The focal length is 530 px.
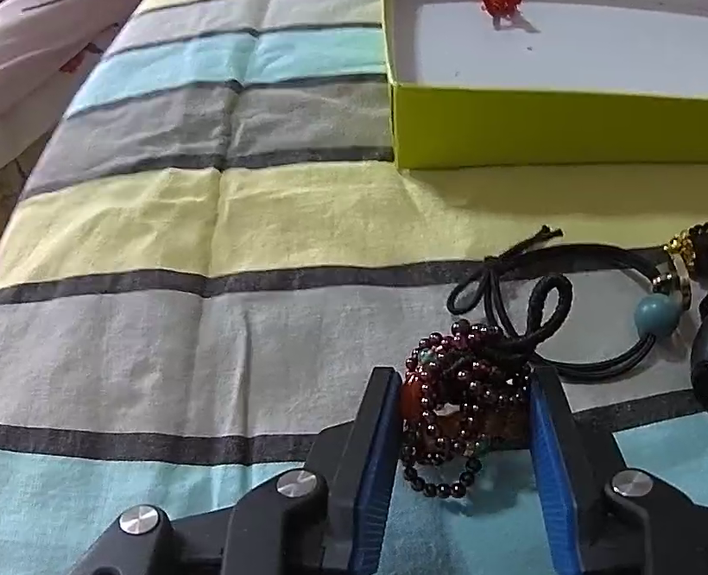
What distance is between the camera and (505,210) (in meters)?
0.17

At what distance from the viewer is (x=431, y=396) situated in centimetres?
11.6

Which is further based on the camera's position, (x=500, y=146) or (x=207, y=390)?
(x=500, y=146)

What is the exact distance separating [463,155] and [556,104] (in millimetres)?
37

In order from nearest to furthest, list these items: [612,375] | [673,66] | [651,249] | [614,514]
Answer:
[614,514], [612,375], [651,249], [673,66]

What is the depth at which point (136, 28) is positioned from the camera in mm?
268

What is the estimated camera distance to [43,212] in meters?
0.18

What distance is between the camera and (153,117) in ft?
0.68

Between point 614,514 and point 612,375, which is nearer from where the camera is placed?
point 614,514

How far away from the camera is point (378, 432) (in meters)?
0.10

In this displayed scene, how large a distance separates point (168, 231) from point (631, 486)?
152 mm

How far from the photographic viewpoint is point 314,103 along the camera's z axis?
0.20m

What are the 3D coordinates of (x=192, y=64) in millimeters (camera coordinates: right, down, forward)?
(-82, -103, 230)

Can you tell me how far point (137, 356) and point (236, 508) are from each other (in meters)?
0.08

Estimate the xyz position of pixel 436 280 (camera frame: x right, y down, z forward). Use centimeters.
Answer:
(2.4, -0.2, 15.4)

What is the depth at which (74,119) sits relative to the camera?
22.0cm

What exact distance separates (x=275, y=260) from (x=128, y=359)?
0.06 m

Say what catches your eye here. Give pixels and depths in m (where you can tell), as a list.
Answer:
- dark red bead bracelet [465,401]
- yellow-green box [647,133]: 0.157 m
